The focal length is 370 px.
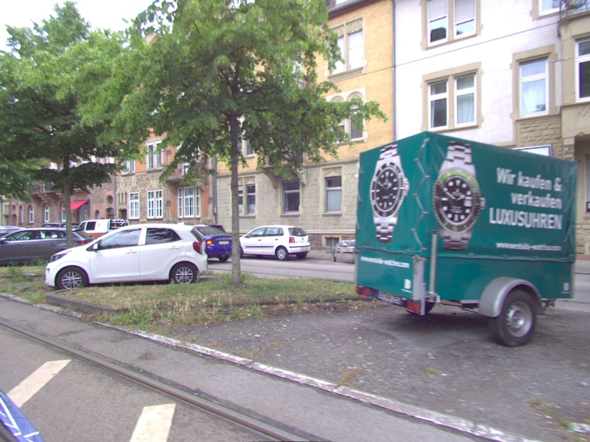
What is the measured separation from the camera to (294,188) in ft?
78.1

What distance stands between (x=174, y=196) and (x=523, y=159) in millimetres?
23861

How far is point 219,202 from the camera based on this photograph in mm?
23217

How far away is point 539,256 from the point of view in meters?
4.50

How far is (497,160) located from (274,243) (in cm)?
1173

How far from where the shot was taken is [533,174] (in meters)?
4.49

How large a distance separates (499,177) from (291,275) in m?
7.12

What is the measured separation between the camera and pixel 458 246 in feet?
13.2

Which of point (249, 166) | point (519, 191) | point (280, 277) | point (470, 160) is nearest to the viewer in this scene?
point (470, 160)

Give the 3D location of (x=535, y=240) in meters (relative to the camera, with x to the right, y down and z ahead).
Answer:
(2.94, 0.23, 4.51)

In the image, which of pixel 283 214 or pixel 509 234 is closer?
pixel 509 234

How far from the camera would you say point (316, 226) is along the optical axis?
62.7 ft

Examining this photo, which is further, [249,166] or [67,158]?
[249,166]

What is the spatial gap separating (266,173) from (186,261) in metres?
11.7

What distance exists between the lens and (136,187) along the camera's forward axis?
28.5 metres

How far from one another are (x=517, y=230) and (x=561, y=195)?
0.90 metres

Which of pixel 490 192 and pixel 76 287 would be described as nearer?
pixel 490 192

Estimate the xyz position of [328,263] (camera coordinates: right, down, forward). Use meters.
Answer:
(1.24, 1.58, 13.89)

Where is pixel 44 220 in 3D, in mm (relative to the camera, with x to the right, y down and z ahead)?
(-26612, -53, 38939)

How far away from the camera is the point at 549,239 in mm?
4557

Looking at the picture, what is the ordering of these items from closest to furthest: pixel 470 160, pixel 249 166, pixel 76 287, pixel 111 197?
pixel 470 160, pixel 76 287, pixel 249 166, pixel 111 197

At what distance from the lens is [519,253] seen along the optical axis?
4.38m

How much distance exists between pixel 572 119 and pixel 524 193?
10.4 metres
